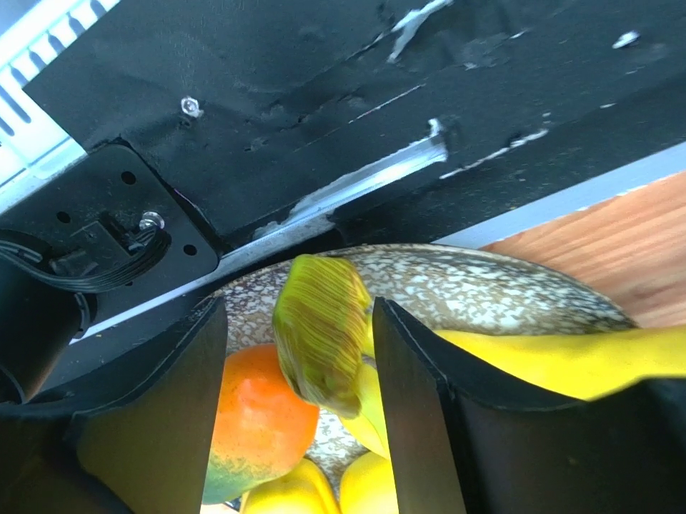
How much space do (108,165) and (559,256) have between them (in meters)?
0.197

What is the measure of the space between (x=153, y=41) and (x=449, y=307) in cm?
16.4

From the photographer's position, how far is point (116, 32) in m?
0.152

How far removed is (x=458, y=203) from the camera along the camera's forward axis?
198mm

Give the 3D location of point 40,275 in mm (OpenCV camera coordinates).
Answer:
(-133, 8, 190)

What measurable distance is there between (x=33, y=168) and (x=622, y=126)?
0.234 m

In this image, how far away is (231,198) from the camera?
195mm

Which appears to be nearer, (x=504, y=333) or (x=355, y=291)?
(x=355, y=291)

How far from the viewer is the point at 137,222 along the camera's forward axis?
19.9 centimetres

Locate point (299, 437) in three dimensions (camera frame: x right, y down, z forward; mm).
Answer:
(-20, 82, 209)

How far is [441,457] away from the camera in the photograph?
0.075 meters

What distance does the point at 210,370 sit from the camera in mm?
119

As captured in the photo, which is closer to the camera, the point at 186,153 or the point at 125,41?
the point at 125,41

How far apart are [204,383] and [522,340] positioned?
0.490ft

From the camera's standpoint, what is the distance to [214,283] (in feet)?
0.734

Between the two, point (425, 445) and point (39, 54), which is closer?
point (425, 445)

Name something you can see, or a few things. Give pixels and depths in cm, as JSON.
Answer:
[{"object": "mango", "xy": [261, 423], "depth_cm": 19.8}, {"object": "speckled plate", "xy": [491, 295], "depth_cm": 21.2}]

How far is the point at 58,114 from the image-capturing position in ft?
0.553
